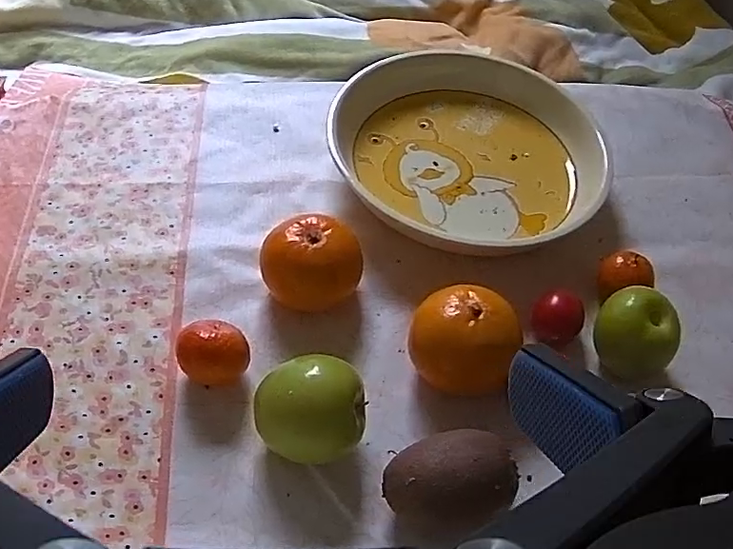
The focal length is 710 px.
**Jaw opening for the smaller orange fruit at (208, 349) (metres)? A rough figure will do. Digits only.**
0.04

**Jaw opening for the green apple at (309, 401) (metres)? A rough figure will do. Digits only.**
0.05

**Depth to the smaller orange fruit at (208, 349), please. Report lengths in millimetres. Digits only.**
360

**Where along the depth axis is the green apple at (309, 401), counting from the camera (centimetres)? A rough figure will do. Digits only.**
32

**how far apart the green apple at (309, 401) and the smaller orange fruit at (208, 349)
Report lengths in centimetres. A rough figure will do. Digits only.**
6

